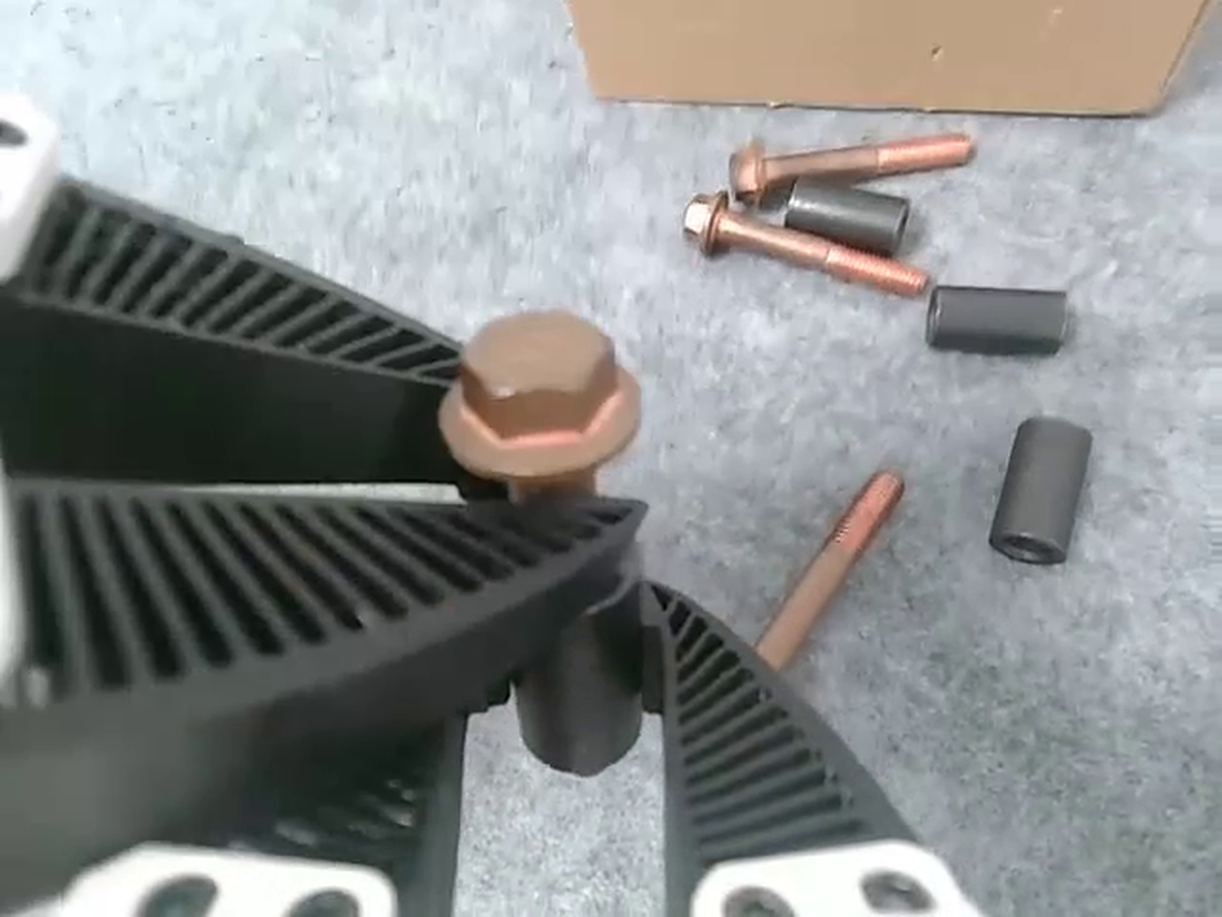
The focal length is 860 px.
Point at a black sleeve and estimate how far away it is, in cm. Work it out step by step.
Location: (573, 711)
Opposite edges: (520, 680), (644, 680)
Size in pixels = 644 - 520 = 124 px
True size: about 1.8 cm
Depth = focal length * true size / size in pixels = 860 * 1.8 / 124 = 12.5 cm
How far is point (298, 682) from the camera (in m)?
0.063
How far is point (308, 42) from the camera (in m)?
0.355
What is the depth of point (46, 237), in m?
0.082
